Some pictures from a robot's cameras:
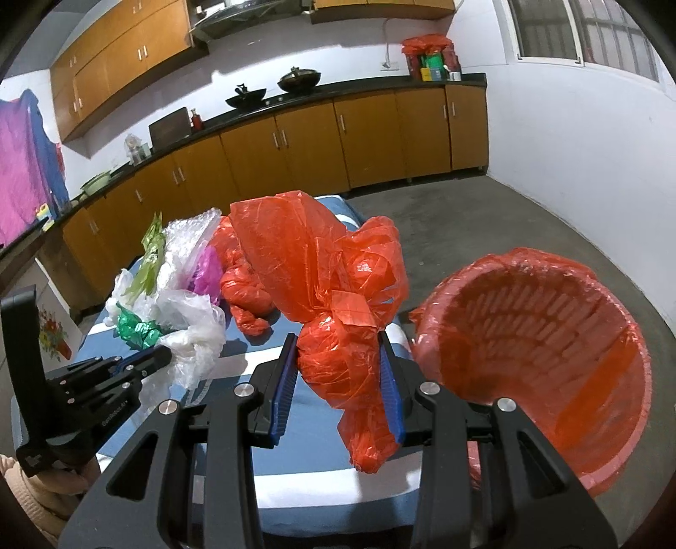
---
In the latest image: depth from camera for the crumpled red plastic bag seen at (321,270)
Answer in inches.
approx. 4.1 inches
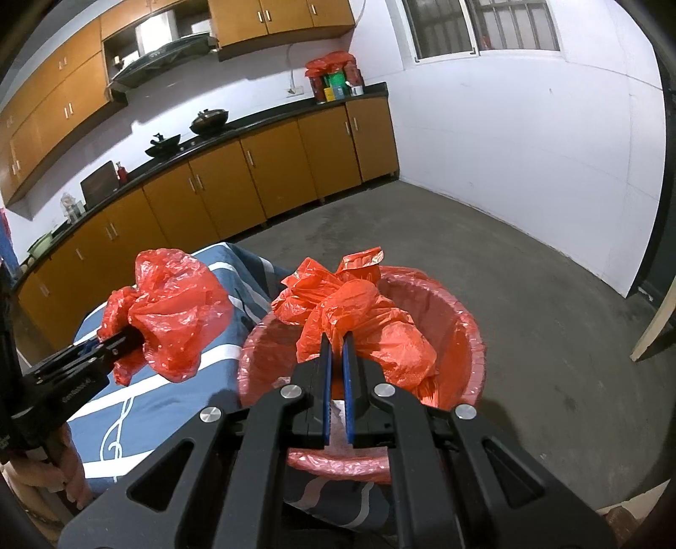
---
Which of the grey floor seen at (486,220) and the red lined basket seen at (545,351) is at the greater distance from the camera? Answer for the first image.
the grey floor
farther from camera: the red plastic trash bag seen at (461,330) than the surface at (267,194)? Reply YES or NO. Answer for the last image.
NO
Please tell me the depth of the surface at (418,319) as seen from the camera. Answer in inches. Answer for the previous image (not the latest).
approx. 11.0 inches
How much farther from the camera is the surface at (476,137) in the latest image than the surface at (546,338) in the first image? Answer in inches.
35.3 inches
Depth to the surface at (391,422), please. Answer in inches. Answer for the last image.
approx. 2.7 inches
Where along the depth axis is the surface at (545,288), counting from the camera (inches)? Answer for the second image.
approx. 32.9 inches
